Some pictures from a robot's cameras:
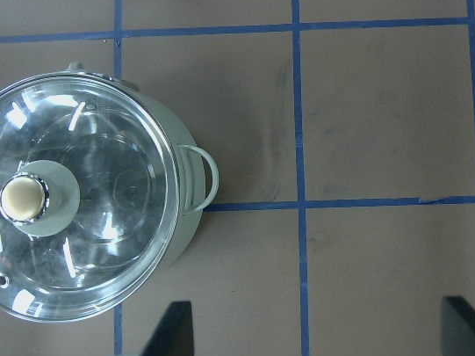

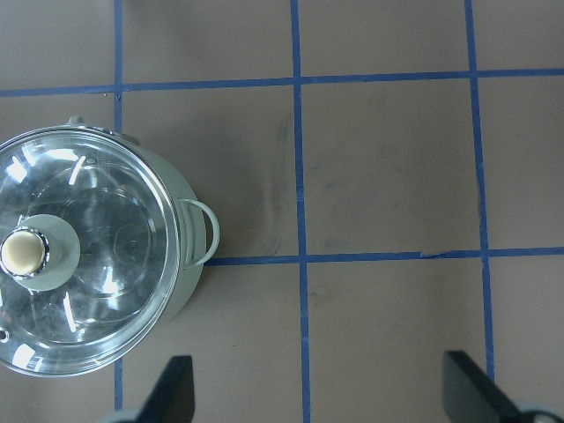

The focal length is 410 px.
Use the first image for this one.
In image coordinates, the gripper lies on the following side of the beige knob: right.
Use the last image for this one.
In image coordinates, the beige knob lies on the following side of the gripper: left.
